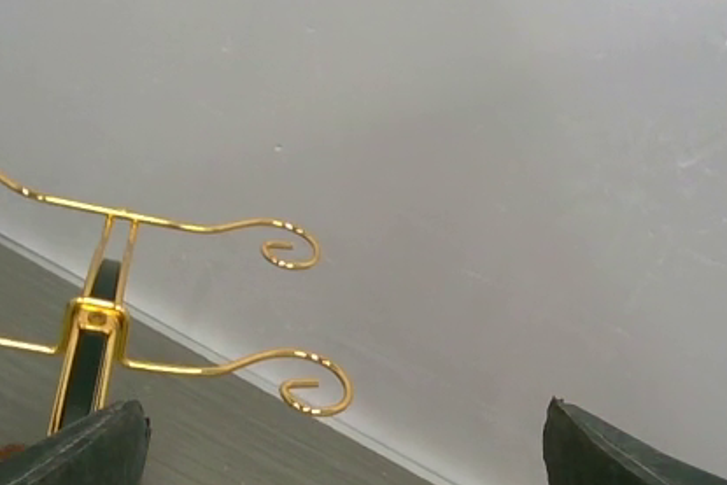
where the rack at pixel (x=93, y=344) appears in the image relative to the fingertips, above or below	above
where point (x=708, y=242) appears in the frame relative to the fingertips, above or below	above
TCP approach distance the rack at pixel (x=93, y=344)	97mm
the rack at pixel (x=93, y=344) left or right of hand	left
